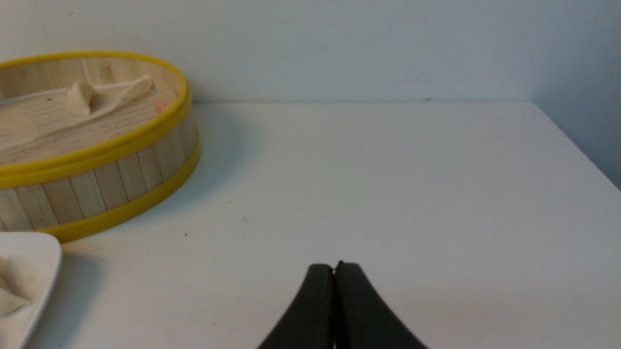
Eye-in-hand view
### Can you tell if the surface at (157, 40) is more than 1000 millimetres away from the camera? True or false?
false

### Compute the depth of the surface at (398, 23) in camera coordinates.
492 millimetres

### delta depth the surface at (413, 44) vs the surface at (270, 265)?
185 millimetres

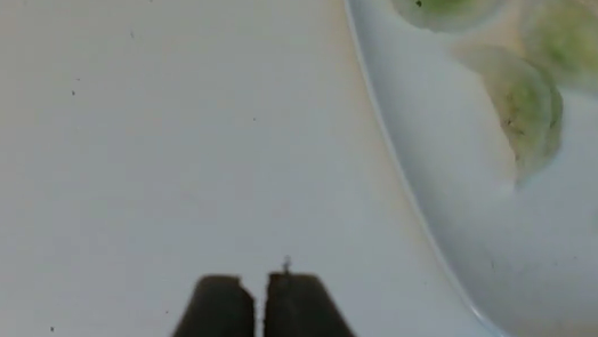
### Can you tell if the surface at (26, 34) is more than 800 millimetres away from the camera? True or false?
false

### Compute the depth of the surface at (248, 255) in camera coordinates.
402 millimetres

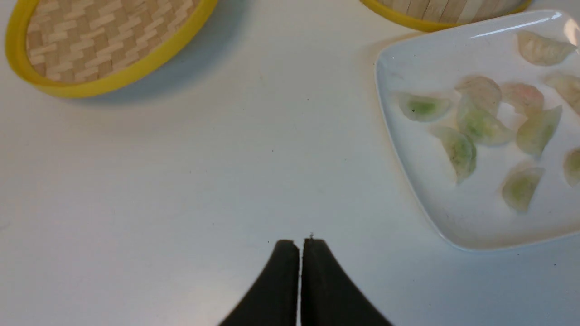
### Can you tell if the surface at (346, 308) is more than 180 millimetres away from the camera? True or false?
false

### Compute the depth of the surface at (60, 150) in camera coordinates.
424 millimetres

